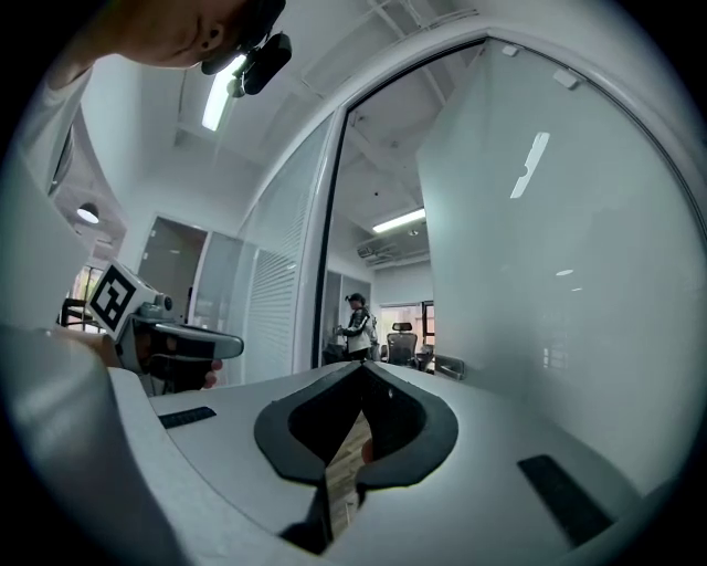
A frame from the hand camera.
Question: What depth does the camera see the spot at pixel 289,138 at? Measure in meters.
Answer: Approximately 1.28 meters.

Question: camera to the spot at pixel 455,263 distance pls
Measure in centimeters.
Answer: Looks like 60 centimeters.

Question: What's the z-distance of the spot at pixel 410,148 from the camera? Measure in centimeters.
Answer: About 178 centimeters from the camera.

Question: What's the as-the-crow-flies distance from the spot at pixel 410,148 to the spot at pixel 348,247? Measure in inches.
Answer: I get 97 inches.

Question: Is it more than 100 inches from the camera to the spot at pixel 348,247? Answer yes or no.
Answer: Yes

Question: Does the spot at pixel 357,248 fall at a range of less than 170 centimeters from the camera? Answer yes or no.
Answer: No

